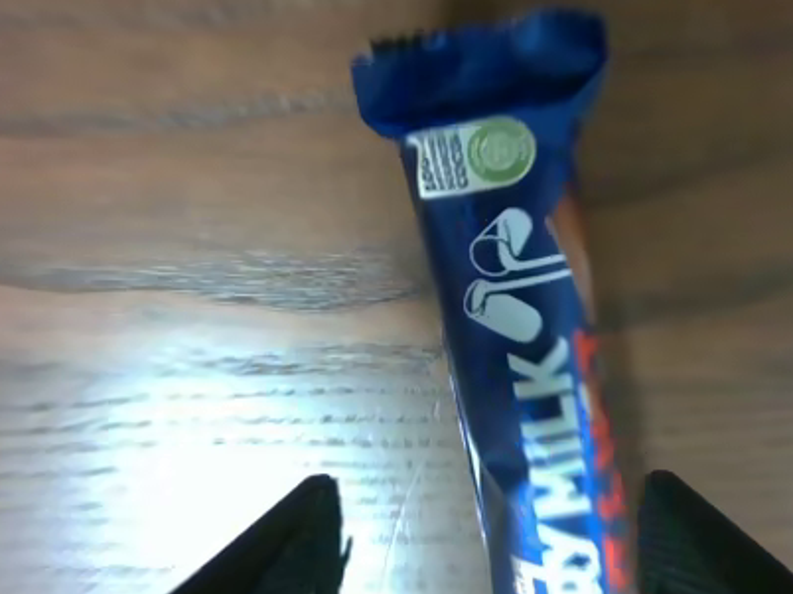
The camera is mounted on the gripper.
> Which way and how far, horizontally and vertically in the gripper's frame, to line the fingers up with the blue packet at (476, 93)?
0.1 centimetres left; 5.8 centimetres up
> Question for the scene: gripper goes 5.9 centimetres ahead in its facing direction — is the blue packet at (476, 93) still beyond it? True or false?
False
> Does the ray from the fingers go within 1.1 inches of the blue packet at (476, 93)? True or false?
False
